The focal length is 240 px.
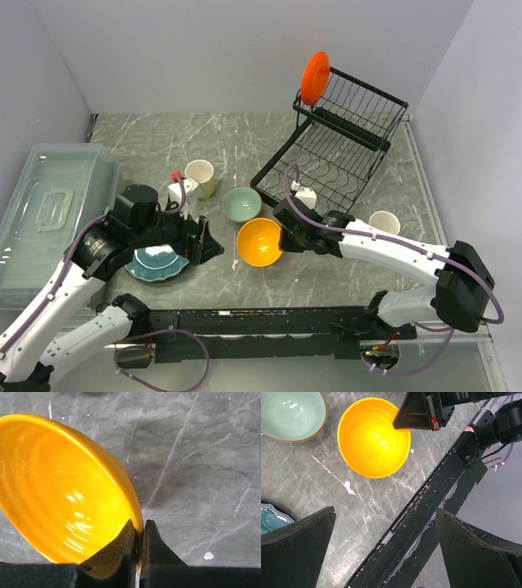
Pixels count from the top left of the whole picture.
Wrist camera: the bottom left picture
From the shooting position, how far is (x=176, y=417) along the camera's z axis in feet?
0.673

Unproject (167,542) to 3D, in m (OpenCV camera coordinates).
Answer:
(0.040, 0.055, 0.244)

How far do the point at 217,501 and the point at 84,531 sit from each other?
121 millimetres

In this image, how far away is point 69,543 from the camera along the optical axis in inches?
7.73

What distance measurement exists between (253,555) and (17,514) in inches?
8.36

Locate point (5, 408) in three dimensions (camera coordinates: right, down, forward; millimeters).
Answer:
(-135, -88, 268)

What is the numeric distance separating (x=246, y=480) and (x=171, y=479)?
0.066 metres

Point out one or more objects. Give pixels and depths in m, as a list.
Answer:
- orange-yellow bowl [55, 488]: 0.186 m

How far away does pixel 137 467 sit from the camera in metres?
0.232

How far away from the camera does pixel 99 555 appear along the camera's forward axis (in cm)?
8.8

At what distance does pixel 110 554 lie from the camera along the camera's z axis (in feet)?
0.290

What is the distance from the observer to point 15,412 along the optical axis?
10.46 inches

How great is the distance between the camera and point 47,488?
0.188 m

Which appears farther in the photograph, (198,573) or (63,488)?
(63,488)

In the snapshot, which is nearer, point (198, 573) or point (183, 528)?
point (198, 573)

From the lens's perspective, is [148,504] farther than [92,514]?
Yes

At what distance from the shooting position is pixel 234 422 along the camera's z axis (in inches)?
7.44

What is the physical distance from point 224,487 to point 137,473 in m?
0.084
